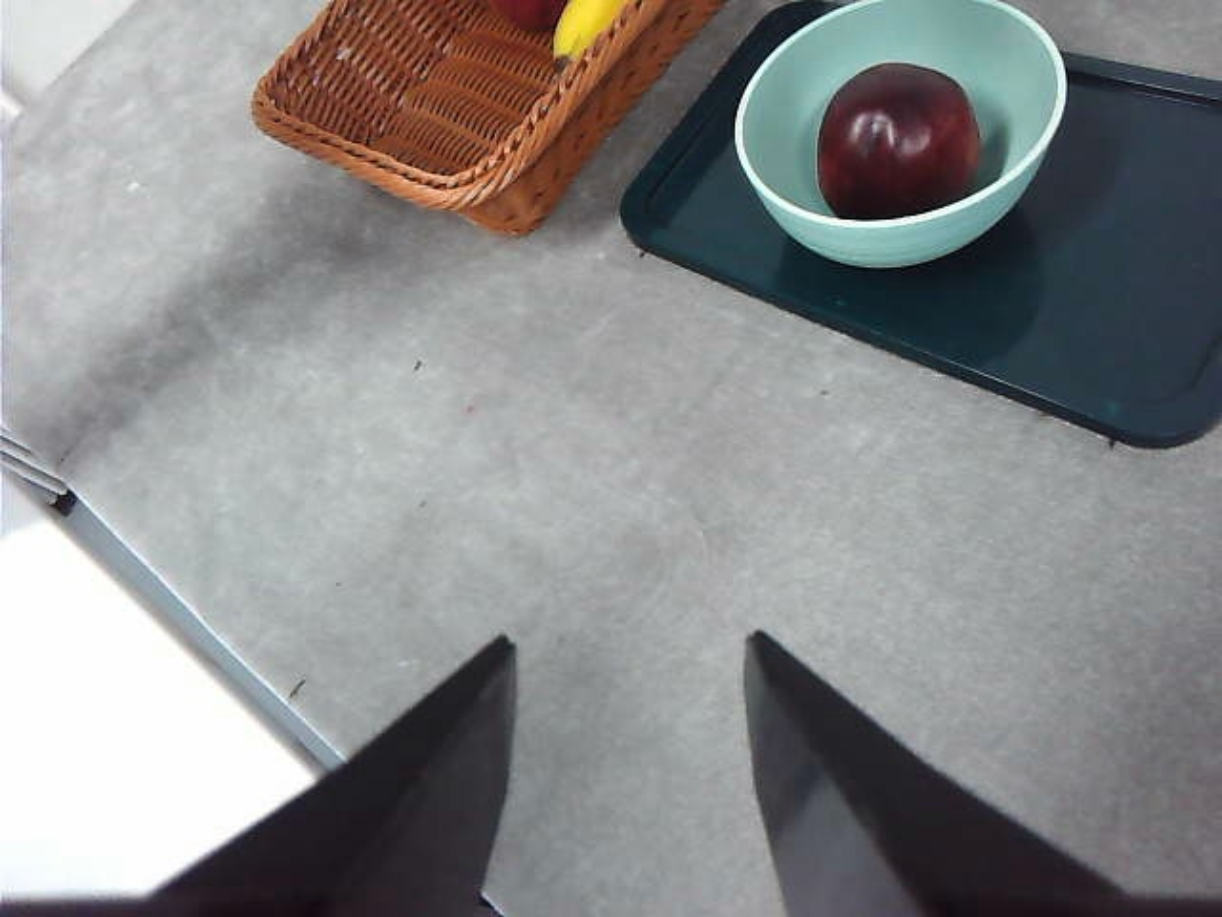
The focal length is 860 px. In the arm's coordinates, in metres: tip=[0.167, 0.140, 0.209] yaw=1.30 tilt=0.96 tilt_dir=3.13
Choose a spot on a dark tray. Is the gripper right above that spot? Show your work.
Dark tray: pixel (1083, 306)
Going straight down, the gripper lands at: (826, 840)
Offset right in the picture ≈ 0.118 m
Offset up in the picture ≈ 0.179 m
Picture right, in the arm's axes = (cos(yaw), sin(yaw)) = (cos(1.30), sin(1.30)) = (0.267, 0.964)
Picture up, in the arm's axes = (-sin(yaw), cos(yaw)) = (-0.964, 0.267)
Move = offset right · picture right + offset up · picture up = 0.118 · (0.267, 0.964) + 0.179 · (-0.964, 0.267) = (-0.141, 0.162) m
New position = tip + move = (0.167, 0.140) + (-0.141, 0.162) = (0.026, 0.302) m
Length of the move = √((-0.141)² + 0.162²) = 0.215 m
Lined up (within 0.02 m)? 0.215 ≥ 0.02, so no
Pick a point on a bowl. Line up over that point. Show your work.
Bowl: pixel (982, 42)
Going straight down, the gripper lands at: (826, 840)
Offset right in the picture ≈ 0.102 m
Offset up in the picture ≈ 0.277 m
Picture right, in the arm's axes = (cos(yaw), sin(yaw)) = (cos(1.30), sin(1.30)) = (0.267, 0.964)
Picture up, in the arm's axes = (-sin(yaw), cos(yaw)) = (-0.964, 0.267)
Move = offset right · picture right + offset up · picture up = 0.102 · (0.267, 0.964) + 0.277 · (-0.964, 0.267) = (-0.240, 0.172) m
New position = tip + move = (0.167, 0.140) + (-0.240, 0.172) = (-0.073, 0.312) m
Length of the move = √((-0.240)² + 0.172²) = 0.295 m
Lined up before moving (within 0.02 m)? 0.295 ≥ 0.02, so no
